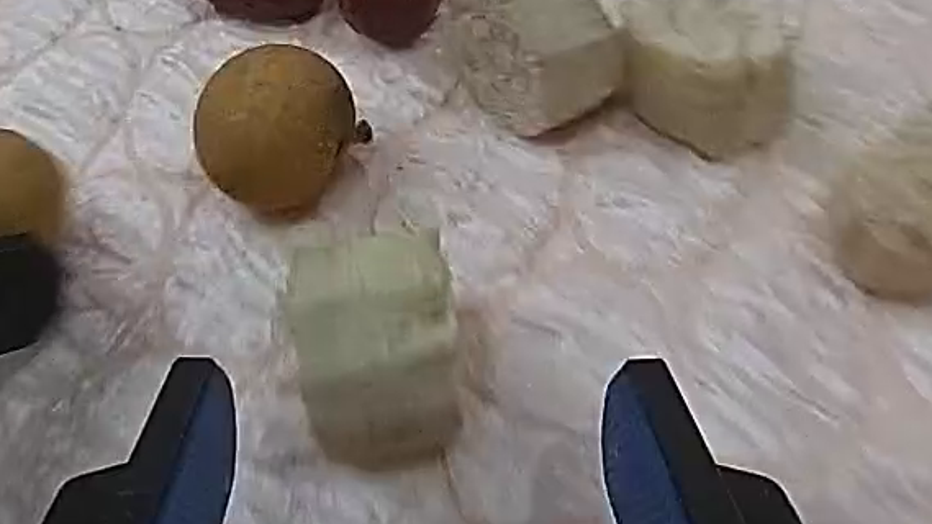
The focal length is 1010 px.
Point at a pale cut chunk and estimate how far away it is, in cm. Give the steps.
Pixel: (374, 343)
Endpoints: (295, 366), (460, 333)
Apparent size = √((460 − 295)² + (366 − 333)²) = 168 px
True size ≈ 2.1 cm
Distance from the camera = focal length × true size ÷ apparent size = 1010 × 2.1 ÷ 168 = 12.6 cm
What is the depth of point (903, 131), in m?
0.15
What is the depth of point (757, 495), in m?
0.09
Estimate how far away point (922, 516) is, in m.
0.12
